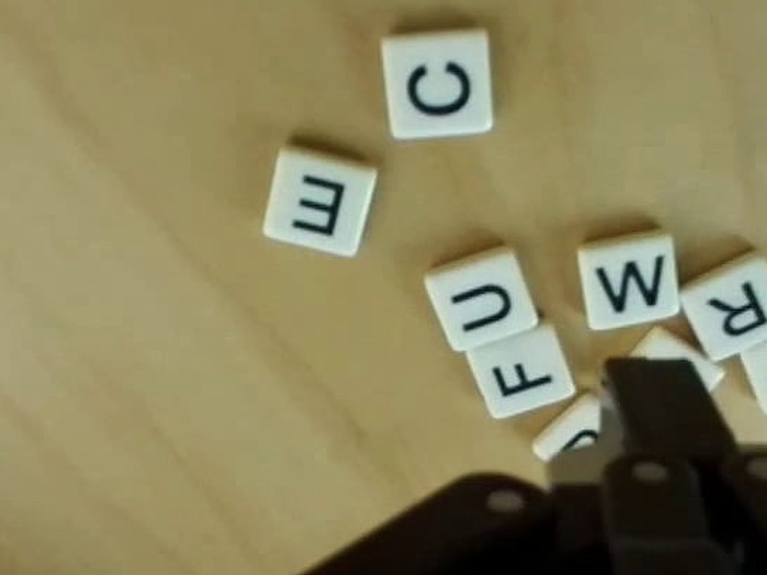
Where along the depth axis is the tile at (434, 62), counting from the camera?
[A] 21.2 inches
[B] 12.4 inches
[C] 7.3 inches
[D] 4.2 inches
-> [C]
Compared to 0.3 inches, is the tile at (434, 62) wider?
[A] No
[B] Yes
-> [B]
